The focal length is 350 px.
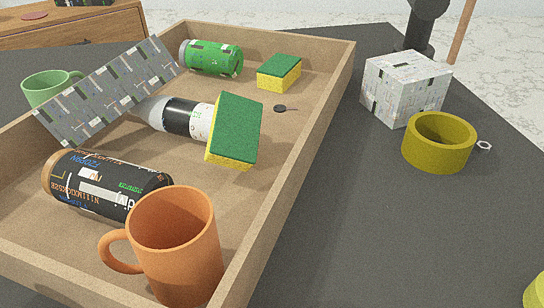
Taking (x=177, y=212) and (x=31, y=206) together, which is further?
(x=31, y=206)

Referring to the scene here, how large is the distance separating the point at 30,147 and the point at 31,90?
0.099 meters

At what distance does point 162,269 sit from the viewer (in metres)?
0.305

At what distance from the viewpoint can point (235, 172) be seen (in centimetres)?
50.8

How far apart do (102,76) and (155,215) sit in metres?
0.247

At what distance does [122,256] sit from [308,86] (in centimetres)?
46.2

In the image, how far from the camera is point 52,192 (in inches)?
16.74

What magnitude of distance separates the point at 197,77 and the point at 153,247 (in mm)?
446

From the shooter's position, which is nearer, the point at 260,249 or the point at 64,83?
the point at 260,249

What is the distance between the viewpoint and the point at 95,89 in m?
0.484

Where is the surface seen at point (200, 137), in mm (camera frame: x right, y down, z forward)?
(-111, -25, 536)

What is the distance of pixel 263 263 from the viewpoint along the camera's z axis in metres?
0.382

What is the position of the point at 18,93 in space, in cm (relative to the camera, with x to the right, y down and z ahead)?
(-50.9, -12.2, 69.7)

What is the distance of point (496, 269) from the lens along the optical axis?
0.386 m

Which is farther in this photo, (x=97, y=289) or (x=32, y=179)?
(x=32, y=179)

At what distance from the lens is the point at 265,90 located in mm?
686

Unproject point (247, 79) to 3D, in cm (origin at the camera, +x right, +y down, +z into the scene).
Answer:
(-5.1, -15.4, 72.2)

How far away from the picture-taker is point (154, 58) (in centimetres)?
52.5

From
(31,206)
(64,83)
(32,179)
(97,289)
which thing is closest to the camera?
(97,289)

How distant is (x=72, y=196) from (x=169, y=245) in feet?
0.441

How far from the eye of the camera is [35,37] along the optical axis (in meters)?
1.165

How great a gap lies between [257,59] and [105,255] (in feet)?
1.842

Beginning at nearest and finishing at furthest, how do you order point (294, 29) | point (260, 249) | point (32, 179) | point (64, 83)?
point (260, 249) < point (32, 179) < point (64, 83) < point (294, 29)
